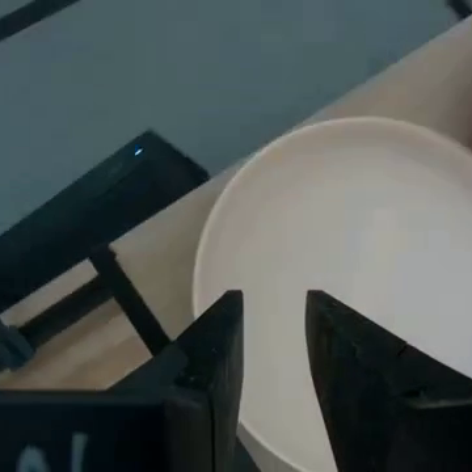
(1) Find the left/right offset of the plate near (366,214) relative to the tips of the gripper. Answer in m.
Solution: 0.057 m to the right
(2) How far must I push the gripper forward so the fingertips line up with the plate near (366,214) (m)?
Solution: Around 0.129 m
